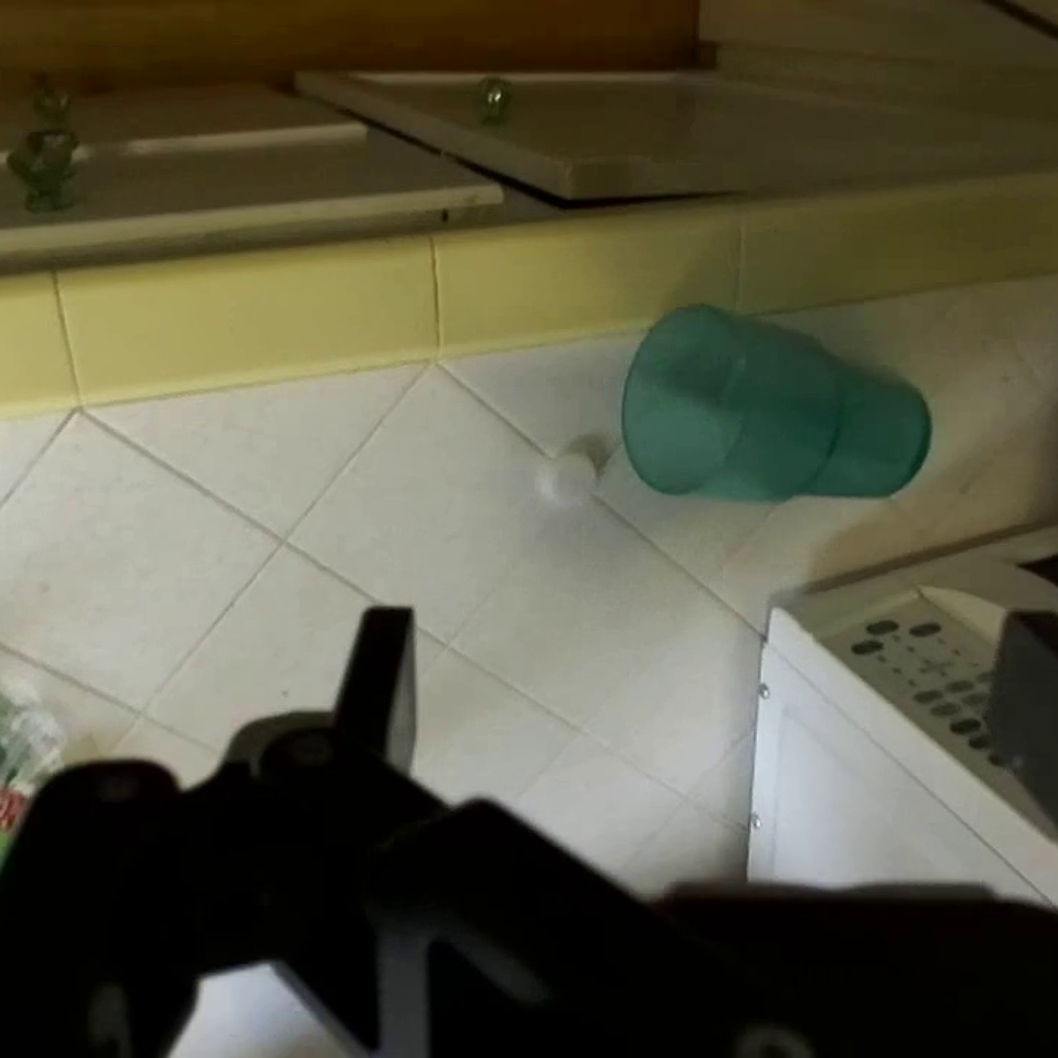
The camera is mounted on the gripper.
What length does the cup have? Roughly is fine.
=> about 15 centimeters
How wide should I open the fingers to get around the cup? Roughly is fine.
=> about 8 centimeters
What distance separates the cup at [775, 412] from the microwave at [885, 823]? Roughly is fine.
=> about 23 centimeters
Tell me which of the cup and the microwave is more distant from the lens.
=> the microwave
